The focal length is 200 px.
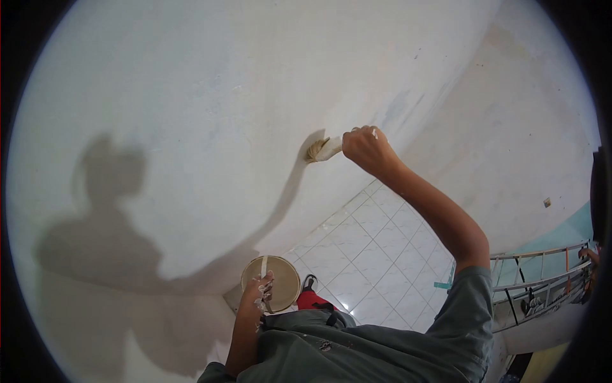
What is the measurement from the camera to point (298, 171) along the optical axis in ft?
1.60

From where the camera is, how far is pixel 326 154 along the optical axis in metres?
0.41

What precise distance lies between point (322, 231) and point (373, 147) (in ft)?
4.47

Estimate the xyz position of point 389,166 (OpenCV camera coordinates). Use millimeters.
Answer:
(136, -50, 303)

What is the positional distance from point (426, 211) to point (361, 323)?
4.944ft

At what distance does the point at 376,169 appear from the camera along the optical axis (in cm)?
32.3

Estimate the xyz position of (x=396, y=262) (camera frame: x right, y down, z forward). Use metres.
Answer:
(0.829, 0.620, 1.614)

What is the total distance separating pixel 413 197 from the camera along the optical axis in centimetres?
29.8

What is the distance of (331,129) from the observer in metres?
0.44

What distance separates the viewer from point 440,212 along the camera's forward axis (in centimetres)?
28.2

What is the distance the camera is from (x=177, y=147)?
183 millimetres

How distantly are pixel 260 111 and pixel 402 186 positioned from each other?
249mm

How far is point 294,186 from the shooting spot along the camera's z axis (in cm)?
55.7

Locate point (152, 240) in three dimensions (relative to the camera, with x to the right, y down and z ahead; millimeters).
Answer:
(-258, 73, 245)

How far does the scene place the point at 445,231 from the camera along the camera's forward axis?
284 mm
